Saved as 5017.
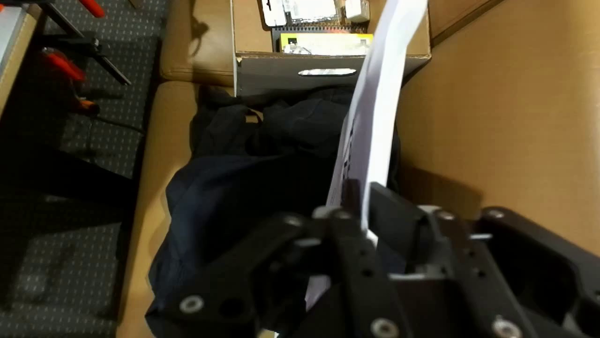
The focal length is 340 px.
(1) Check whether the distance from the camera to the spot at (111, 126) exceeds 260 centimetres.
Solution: No
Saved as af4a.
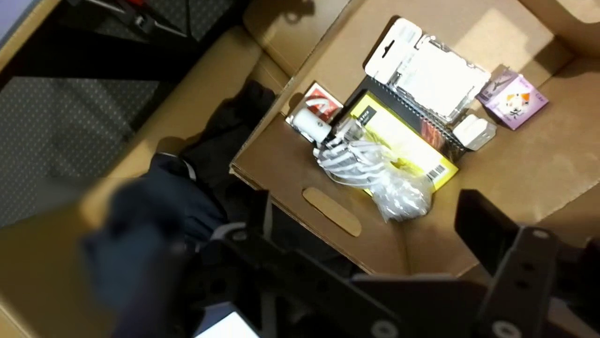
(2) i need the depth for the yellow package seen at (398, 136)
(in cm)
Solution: 58.3
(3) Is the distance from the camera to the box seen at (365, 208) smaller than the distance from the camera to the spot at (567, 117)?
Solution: No
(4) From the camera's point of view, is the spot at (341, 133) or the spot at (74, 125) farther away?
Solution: spot at (74, 125)
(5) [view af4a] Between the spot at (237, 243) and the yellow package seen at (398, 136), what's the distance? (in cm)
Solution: 51.2
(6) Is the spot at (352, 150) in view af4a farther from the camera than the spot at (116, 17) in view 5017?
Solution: No
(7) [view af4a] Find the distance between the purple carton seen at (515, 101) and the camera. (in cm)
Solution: 49.7
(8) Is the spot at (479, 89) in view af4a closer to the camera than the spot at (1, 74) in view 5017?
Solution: No
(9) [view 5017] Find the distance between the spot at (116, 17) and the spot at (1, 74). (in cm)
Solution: 103.0
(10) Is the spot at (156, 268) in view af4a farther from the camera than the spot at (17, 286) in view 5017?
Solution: No
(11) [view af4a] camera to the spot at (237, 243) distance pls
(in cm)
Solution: 11.2
